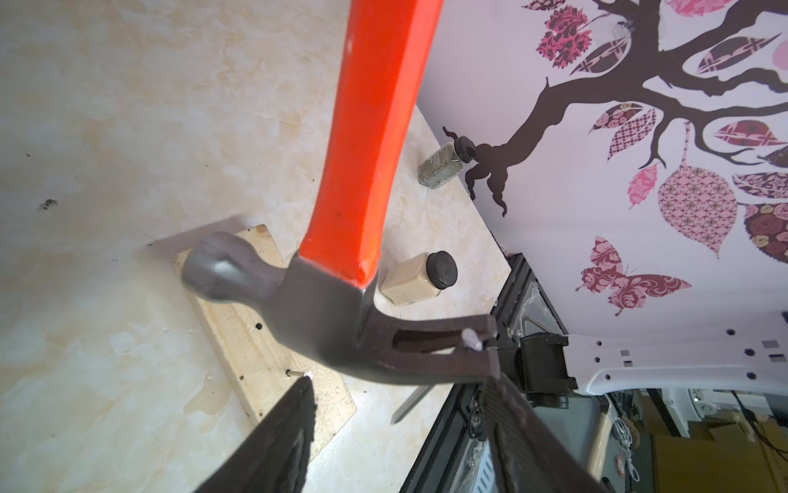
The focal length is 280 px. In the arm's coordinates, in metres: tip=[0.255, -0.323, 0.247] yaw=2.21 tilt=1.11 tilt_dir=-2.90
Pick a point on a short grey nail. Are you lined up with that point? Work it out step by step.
Short grey nail: at (471, 340)
Spot straight below the gripper: (397, 391)
Offset right in the picture ≈ 0.009 m
Offset up in the picture ≈ 0.013 m
Picture right, in the arm's axes = (cos(yaw), sin(yaw)) = (cos(2.21), sin(2.21)) = (-0.597, 0.803)
Picture up, in the arm's axes = (-sin(yaw), cos(yaw)) = (-0.803, -0.597)
Move = offset right × picture right + offset up × picture up = 0.009 × (-0.597, 0.803) + 0.013 × (-0.803, -0.597) = (-0.016, -0.001) m
Target = tip + move = (0.255, -0.323) + (-0.016, -0.001) = (0.239, -0.324) m
Length of the move = √((-0.016)² + (-0.001)²) = 0.016 m
Lined up (within 0.02 m)? 0.016 < 0.02, so yes
